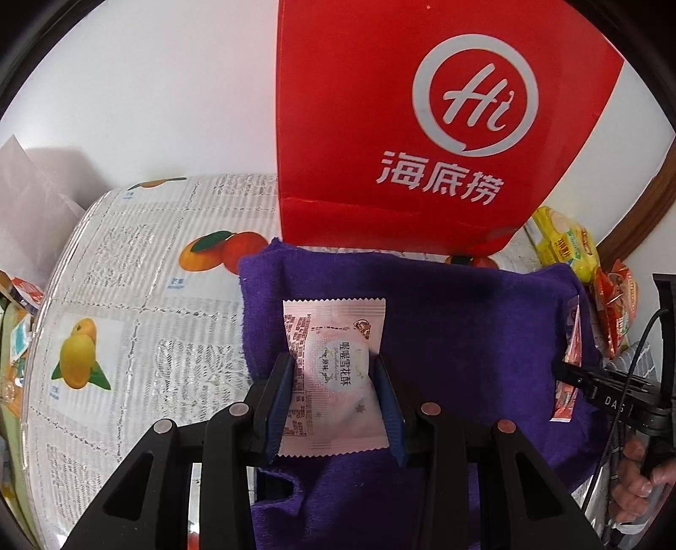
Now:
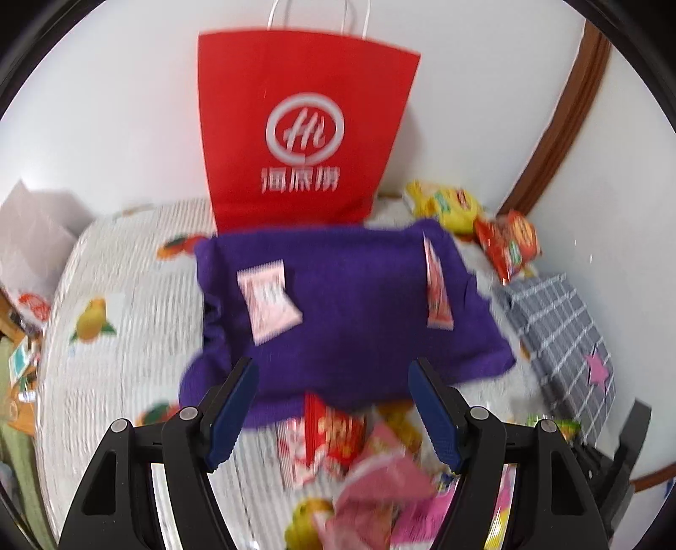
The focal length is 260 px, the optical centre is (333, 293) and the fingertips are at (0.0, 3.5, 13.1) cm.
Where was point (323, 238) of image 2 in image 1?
[454, 279]
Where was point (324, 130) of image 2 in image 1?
[509, 109]
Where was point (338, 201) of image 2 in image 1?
[480, 223]
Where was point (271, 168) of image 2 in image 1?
[403, 152]
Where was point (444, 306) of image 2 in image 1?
[572, 397]
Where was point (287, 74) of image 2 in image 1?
out of view
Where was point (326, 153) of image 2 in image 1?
[499, 147]
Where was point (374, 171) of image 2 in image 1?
[541, 190]
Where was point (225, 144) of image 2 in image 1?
[330, 83]
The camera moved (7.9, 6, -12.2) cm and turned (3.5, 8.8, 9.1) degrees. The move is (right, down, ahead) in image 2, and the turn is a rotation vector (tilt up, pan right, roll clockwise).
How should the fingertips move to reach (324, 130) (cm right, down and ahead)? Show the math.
Same point in image 1: (509, 109)
Lens distortion: too large to triangulate
Depth by eye ≈ 24.2 cm
Right of the camera ≈ -0.9 cm
Down from the camera ≈ -17.7 cm
From the fingertips = (right, down, depth) - fingertips = (-0.9, -17.7, 24.2) - (0.0, 3.5, 13.1) = (-0.9, -21.2, 11.1) cm
If I closed now, would that point be between the fingertips? no
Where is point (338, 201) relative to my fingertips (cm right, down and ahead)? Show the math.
Same point in image 1: (480, 223)
Lens distortion: too large to triangulate
Depth by eye ≈ 33.4 cm
Right of the camera ≈ 0.7 cm
Down from the camera ≈ -12.5 cm
From the fingertips = (right, down, depth) - fingertips = (0.7, -12.5, 33.4) - (0.0, 3.5, 13.1) = (0.7, -16.0, 20.3) cm
If I closed now, would that point be between the fingertips? no
